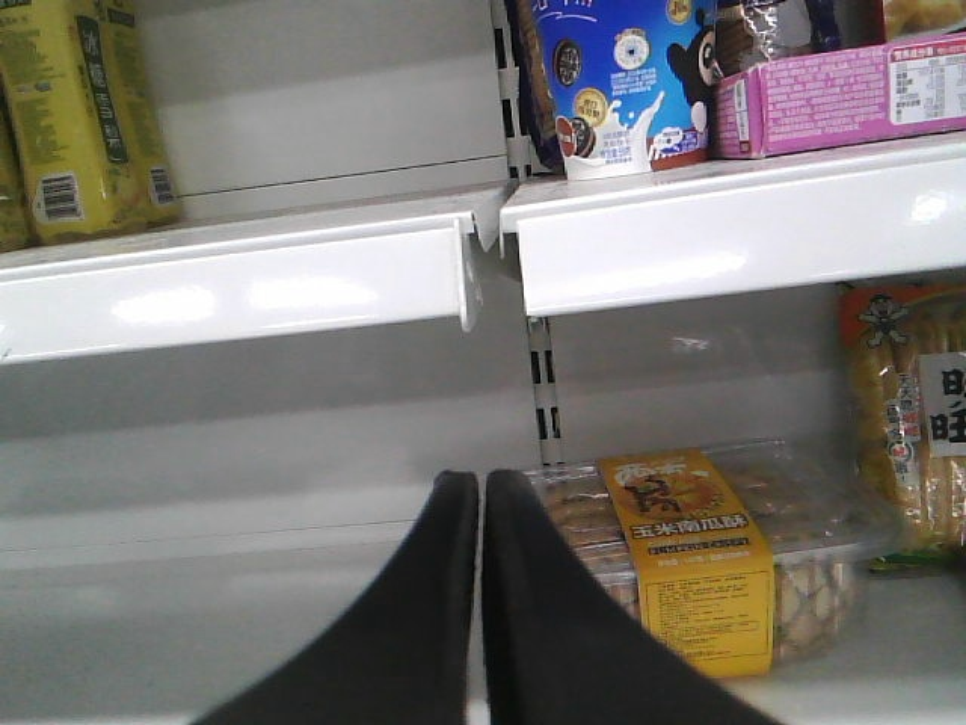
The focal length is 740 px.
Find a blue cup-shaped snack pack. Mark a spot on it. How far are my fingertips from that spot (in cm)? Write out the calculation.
Where the fingertips would meet: pixel (483, 524), depth ≈ 12.0 cm
Blue cup-shaped snack pack: pixel (627, 74), depth ≈ 31.7 cm
Forward = object depth - fingertip depth = 31.7 - 12.0 = 19.7 cm
Right of the fingertips ≈ 6.1 cm
Down from the fingertips ≈ -14.2 cm
Total distance = sqrt(forward^2 + right^2 + down^2) = sqrt(19.7^2 + 6.1^2 + (-14.2)^2) = 25.0 cm
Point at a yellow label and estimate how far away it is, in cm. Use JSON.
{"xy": [695, 558], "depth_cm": 39.7}
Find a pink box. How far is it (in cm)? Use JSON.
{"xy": [847, 100], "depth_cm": 27.9}
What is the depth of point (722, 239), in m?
0.210
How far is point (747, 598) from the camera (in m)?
0.399
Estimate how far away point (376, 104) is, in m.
0.561
